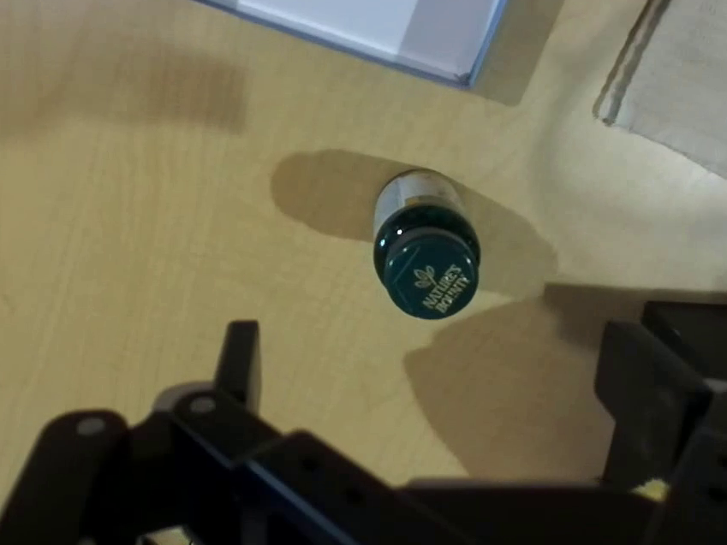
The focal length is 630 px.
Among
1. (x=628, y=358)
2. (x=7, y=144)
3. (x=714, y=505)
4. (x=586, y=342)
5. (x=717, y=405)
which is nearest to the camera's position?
(x=714, y=505)

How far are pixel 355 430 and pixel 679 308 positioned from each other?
0.705 ft

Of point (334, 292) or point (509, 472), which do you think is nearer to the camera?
point (334, 292)

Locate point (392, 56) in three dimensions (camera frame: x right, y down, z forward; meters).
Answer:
(0.015, -0.115, 0.339)

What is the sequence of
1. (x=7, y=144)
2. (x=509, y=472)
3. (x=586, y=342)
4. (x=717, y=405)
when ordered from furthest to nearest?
(x=509, y=472)
(x=586, y=342)
(x=7, y=144)
(x=717, y=405)

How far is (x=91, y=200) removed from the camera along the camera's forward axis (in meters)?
0.375

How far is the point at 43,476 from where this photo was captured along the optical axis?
0.297 feet

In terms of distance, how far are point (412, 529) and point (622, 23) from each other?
328 millimetres

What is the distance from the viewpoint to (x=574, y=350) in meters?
0.405

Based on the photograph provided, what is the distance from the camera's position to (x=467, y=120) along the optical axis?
0.353 meters

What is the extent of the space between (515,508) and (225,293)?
324 millimetres

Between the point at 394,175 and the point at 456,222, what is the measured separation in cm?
8.7

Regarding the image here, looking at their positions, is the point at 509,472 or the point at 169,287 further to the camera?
the point at 509,472

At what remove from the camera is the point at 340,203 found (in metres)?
0.372

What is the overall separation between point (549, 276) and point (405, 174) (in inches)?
4.37

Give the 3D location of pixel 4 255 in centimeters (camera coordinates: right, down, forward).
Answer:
(-23.1, -1.1, 38.9)

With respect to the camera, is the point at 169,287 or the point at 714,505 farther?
the point at 169,287

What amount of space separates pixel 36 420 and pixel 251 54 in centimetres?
30.2

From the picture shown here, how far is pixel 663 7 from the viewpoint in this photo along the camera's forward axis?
32.8 cm

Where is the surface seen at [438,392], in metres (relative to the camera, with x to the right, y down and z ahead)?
(0.049, 0.079, 0.419)

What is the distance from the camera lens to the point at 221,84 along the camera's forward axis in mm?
348

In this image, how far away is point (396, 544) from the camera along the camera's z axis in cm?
7.3

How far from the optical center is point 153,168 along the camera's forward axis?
36.6 cm
